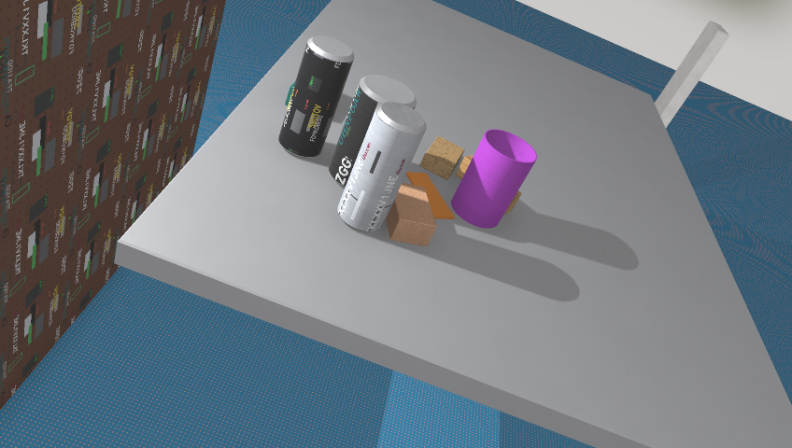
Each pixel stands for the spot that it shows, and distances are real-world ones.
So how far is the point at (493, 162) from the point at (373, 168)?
about 162 mm
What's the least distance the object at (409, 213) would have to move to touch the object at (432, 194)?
about 15 mm
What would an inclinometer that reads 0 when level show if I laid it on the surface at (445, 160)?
about 2 degrees
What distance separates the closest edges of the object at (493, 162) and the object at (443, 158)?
about 29 mm
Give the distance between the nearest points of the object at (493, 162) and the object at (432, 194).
about 9 mm
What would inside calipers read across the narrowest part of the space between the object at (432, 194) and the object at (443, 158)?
about 13 mm
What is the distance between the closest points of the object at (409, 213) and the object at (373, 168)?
about 5 mm
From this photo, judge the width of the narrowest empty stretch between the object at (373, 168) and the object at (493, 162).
about 111 mm
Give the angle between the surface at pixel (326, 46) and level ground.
about 1 degree
